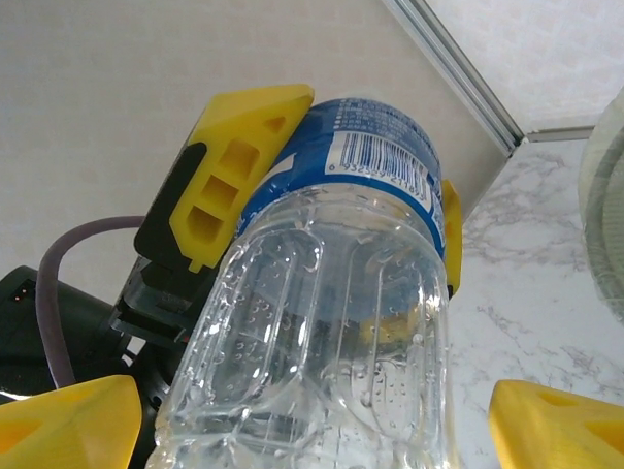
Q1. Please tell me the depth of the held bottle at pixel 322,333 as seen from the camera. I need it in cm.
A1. 7.5 cm

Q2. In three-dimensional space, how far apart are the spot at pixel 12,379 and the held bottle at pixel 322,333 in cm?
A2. 16.9 cm

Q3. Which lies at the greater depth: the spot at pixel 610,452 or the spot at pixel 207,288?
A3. the spot at pixel 207,288

